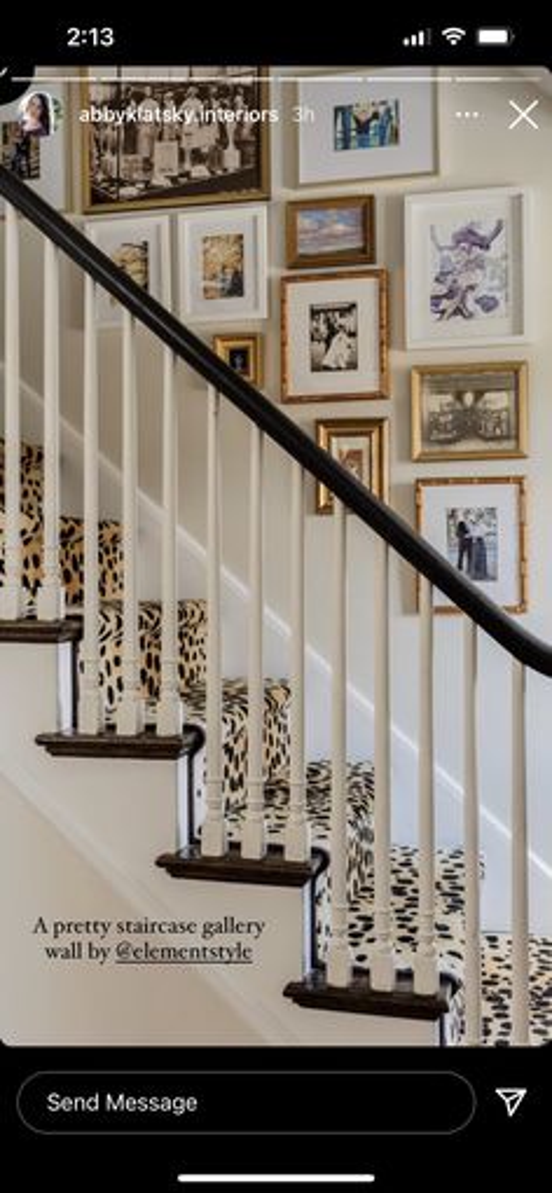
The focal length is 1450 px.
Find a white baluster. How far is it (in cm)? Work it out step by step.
Position in the image: (337, 770)
Edges: (337, 504), (342, 985)
Apparent span = √((342 - 337)² + (985 - 504)²) = 481 px
True span ≈ 91.4 cm
Distance = focal length · true span / apparent span = 1450 · 91.4 / 481 = 275.5 cm
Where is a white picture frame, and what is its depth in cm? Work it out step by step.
Position in the image: (466, 267)
Edges: (461, 345), (473, 190)
Apparent span = √((473 - 461)² + (345 - 190)²) = 155 px
True span ≈ 41.5 cm
Distance = focal length · true span / apparent span = 1450 · 41.5 / 155 = 388.2 cm
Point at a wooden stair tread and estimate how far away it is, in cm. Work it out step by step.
Position in the image: (244, 866)
Edges: (157, 864), (323, 869)
Apparent span = √((323 - 157)² + (869 - 864)²) = 166 px
True span ≈ 31.7 cm
Distance = focal length · true span / apparent span = 1450 · 31.7 / 166 = 276.9 cm
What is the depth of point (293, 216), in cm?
403.4
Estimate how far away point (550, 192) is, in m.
3.777
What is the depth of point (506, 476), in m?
3.872
